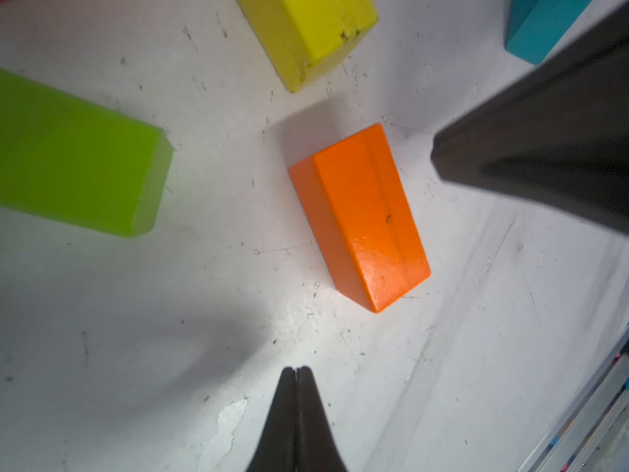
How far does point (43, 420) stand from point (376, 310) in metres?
0.124

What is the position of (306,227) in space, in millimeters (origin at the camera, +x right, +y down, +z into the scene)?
(-4, -4, 119)

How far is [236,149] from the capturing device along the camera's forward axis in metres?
0.105

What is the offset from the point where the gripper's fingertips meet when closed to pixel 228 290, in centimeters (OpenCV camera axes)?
(-3.0, -2.8, 1.3)

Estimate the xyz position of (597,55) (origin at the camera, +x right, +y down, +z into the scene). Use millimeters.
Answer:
(66, -40, 66)

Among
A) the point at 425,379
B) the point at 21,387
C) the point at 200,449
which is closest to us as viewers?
the point at 21,387

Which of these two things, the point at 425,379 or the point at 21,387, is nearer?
the point at 21,387

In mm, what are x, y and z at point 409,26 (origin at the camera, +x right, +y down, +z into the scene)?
(46, -96, 132)

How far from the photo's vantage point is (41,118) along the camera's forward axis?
6.0cm

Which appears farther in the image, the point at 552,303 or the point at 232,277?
the point at 552,303

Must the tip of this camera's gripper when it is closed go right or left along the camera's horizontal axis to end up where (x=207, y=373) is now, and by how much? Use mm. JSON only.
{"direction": "left", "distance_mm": 39}

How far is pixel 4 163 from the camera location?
0.058m

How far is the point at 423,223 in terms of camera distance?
0.145 m

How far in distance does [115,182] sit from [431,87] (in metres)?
0.146

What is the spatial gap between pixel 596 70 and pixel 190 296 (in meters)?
0.134

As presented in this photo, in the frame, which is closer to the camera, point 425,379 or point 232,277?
point 232,277

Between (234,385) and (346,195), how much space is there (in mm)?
89

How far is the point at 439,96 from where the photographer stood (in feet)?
0.466

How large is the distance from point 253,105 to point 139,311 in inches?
3.45

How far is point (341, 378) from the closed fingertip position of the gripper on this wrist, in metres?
0.045

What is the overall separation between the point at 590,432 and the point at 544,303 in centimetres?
13.2

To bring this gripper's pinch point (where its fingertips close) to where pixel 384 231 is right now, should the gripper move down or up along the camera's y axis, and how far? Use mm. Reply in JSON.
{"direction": "up", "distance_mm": 51}

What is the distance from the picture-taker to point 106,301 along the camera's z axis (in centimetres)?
9.3

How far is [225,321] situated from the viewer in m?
0.109

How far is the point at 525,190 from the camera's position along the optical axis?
0.303 feet

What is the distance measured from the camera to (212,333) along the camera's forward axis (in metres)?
0.108

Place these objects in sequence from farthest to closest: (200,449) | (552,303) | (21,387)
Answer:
1. (552,303)
2. (200,449)
3. (21,387)
